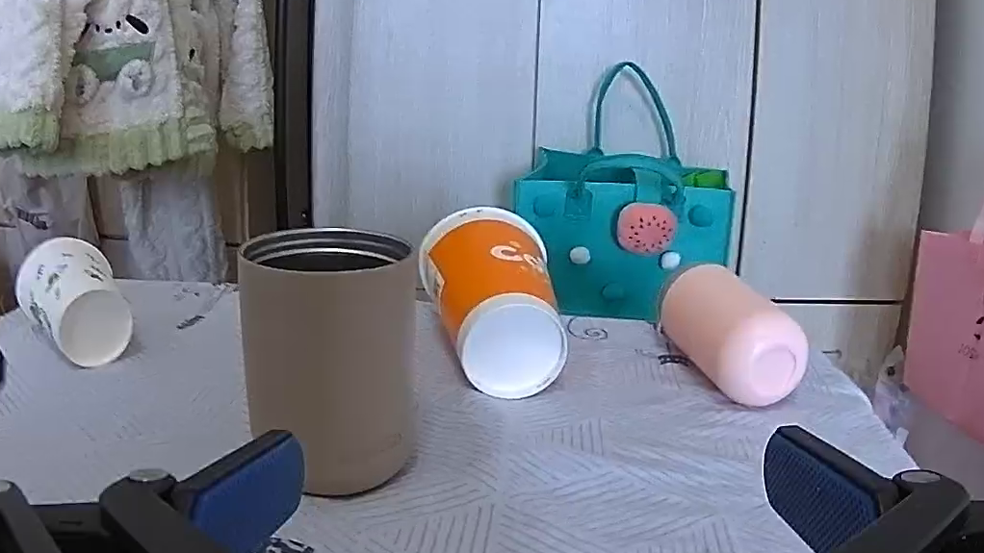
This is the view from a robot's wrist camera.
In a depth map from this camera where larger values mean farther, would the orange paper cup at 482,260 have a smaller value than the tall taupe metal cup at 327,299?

no

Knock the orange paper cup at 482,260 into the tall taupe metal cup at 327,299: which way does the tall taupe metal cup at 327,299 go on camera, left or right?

left

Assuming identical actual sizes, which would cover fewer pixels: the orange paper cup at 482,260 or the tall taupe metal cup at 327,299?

the orange paper cup

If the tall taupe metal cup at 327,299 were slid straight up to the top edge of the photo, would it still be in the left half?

yes

